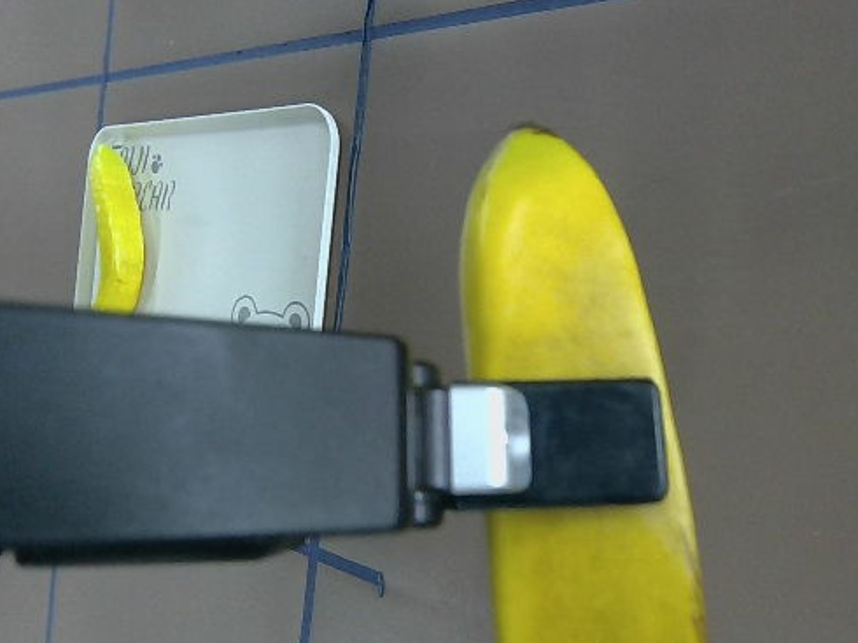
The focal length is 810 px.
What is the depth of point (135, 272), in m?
0.772
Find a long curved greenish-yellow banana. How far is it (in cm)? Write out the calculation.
Location: (111, 184)
Endpoints: (96, 230), (140, 228)
Apparent span = sqrt((140 - 96)**2 + (230 - 228)**2) = 44 px
True span ~ 4.0 cm
Distance from the camera = focal length * true span / apparent span = 810 * 4.0 / 44 = 73.6 cm
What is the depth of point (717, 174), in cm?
44.1
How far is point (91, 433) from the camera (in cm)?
11.2
